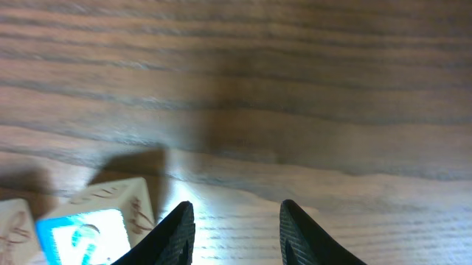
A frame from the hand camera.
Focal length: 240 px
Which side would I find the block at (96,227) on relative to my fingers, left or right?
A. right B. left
B. left
